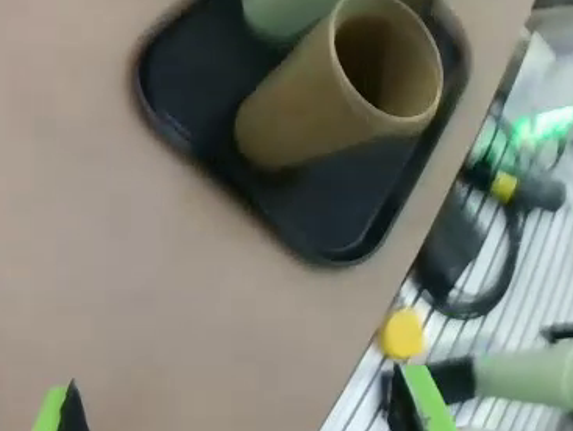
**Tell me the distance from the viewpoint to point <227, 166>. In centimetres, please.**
That's 43.1 centimetres.

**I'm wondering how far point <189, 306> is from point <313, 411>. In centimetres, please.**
Looks like 13.5 centimetres.

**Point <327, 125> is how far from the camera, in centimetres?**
Point <327, 125> sits about 34.5 centimetres away.

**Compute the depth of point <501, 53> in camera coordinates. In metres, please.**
Depth: 0.648 metres.

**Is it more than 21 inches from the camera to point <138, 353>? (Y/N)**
N.

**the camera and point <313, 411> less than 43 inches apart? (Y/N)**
Y.

